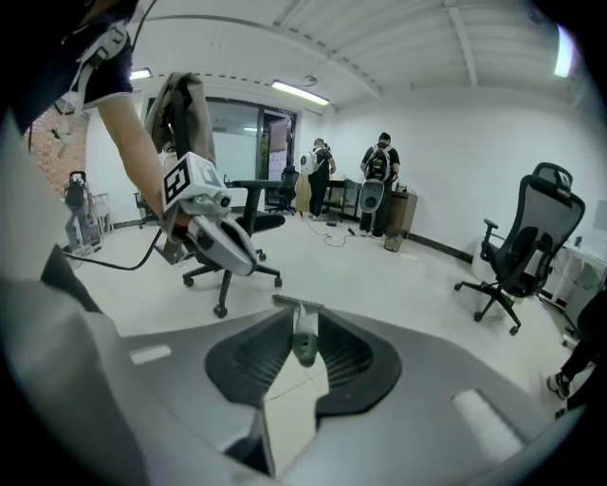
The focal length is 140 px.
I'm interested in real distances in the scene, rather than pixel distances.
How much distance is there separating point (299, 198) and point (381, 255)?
2.546 meters

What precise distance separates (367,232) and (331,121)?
3050mm

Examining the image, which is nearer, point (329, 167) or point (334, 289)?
point (334, 289)

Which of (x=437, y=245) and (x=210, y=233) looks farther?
(x=437, y=245)

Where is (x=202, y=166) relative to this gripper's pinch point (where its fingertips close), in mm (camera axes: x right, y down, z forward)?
(-159, -170, 76)

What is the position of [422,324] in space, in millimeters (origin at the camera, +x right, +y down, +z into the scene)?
(655, 479, 614)

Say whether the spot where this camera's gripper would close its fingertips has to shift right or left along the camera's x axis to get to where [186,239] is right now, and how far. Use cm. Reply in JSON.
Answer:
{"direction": "left", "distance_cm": 17.5}

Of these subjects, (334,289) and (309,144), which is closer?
(334,289)

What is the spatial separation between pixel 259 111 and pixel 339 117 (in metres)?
1.930

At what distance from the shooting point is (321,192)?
8.599ft

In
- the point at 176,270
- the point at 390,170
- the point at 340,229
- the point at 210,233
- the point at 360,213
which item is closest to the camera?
the point at 210,233

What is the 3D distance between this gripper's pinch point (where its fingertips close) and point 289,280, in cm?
91.0

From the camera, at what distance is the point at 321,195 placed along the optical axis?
2.650m

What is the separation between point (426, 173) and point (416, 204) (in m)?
0.530

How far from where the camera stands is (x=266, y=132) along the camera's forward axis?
3.388m

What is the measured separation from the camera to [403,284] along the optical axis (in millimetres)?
987

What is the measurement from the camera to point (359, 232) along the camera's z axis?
2.283m

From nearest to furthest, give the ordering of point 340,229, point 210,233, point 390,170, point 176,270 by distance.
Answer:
point 210,233, point 176,270, point 390,170, point 340,229

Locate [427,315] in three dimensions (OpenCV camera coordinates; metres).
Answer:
(0.738, 0.465, 0.667)

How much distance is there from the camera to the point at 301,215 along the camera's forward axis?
3.102 meters

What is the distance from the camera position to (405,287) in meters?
0.953

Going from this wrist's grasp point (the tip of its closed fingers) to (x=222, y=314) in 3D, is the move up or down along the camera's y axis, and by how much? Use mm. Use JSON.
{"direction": "down", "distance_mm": 320}

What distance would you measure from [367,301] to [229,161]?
11.665 ft

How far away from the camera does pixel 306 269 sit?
1.140m

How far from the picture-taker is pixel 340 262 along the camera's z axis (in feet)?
4.218

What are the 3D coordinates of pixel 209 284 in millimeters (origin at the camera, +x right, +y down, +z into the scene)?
(-650, 294, 819)

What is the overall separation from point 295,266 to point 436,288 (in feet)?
3.992
